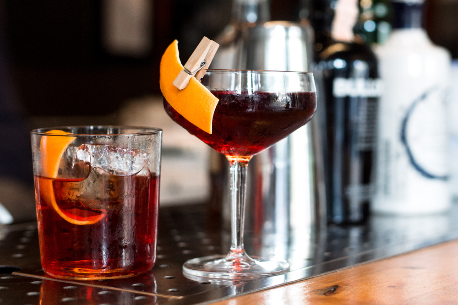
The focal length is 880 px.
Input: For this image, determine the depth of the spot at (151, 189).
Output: 623 millimetres.
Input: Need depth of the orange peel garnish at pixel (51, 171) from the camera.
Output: 603 millimetres.
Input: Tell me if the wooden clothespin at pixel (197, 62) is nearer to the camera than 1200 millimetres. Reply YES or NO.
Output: YES.
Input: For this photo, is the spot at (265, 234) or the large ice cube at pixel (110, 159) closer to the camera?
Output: The large ice cube at pixel (110, 159).
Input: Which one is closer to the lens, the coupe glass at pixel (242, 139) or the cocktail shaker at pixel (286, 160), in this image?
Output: The coupe glass.
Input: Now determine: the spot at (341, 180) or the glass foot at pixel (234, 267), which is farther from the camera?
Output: The spot at (341, 180).
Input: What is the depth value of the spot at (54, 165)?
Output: 602 millimetres.
